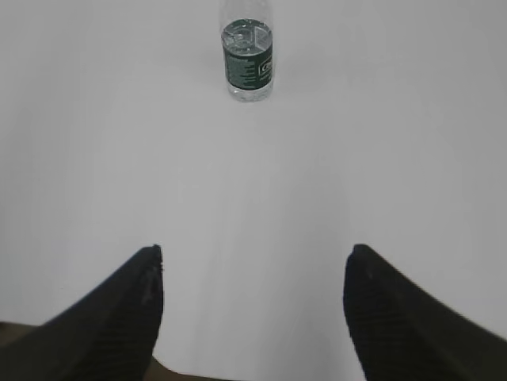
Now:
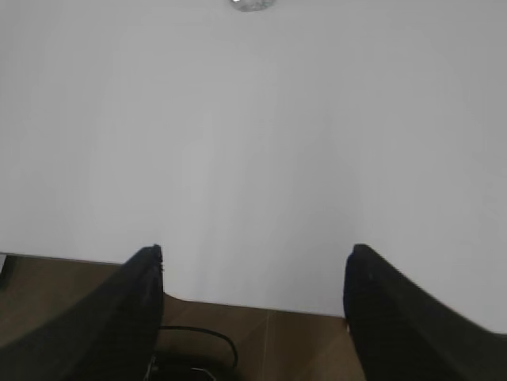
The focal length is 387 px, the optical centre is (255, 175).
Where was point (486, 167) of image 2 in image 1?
[455, 249]
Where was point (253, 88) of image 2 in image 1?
[248, 172]
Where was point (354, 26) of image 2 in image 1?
[337, 119]
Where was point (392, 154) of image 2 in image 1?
[372, 235]
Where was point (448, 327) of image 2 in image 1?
on the gripper
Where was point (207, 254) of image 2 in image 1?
[203, 328]
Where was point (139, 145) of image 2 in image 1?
[145, 222]
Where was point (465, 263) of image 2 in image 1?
hidden
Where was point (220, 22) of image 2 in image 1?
[221, 113]
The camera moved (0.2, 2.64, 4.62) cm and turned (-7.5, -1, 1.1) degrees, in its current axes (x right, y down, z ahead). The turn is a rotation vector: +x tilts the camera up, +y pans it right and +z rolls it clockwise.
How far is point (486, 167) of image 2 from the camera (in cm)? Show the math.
Match in image 1: (455, 249)
Lens distortion: small
Corrected for the turn = (455, 249) rotated by (7.5, 1, -1.1) degrees = (461, 194)
Parallax in y = 194 - 167 = 27 px
Pixels from centre = 194 - 175 = 19 px
Depth = (focal length · move down - pixels from centre · move ahead) / parallax = (387 · 2.64 - 19 · 4.62) / 27 = (1021.68 - 87.78) / 27 = 933.9 / 27 = 34.6 cm
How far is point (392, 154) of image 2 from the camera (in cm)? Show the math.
Match in image 1: (372, 235)
Lens distortion: small
Corrected for the turn = (372, 235) rotated by (7.5, 1, -1.1) degrees = (379, 182)
Parallax in y = 182 - 154 = 28 px
Pixels from centre = 182 - 175 = 7 px
Depth = (focal length · move down - pixels from centre · move ahead) / parallax = (387 · 2.64 - 7 · 4.62) / 28 = (1021.68 - 32.34) / 28 = 989.34 / 28 = 35.3 cm
